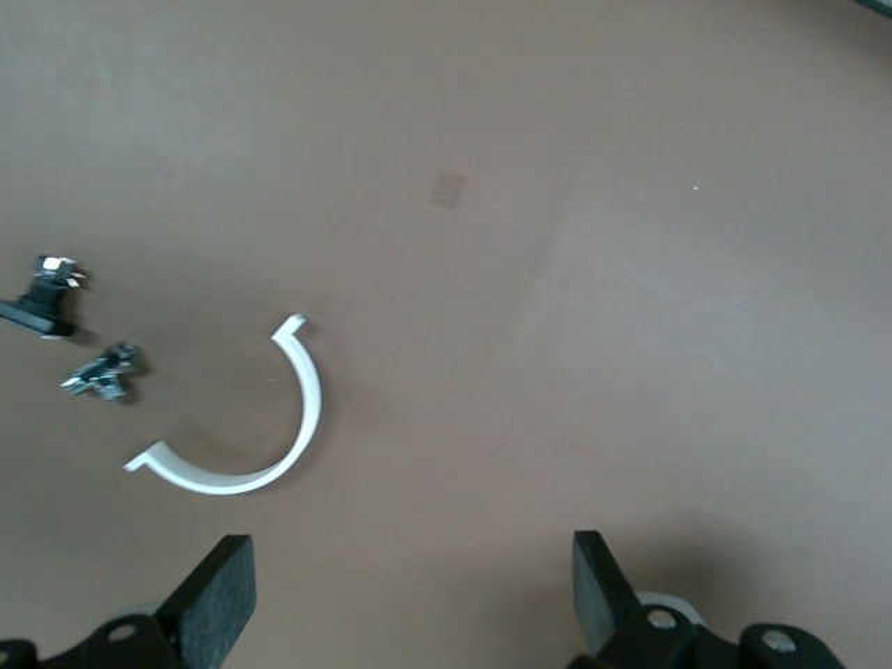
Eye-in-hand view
<question>The white curved strip at pixel (159, 459): still ahead of the fingertips after they advance 27 inches in the direction they face?</question>
<answer>nope</answer>
<question>Does the white curved strip at pixel (159, 459) appear on the left or right relative to the tool tip?</question>
<answer>left</answer>
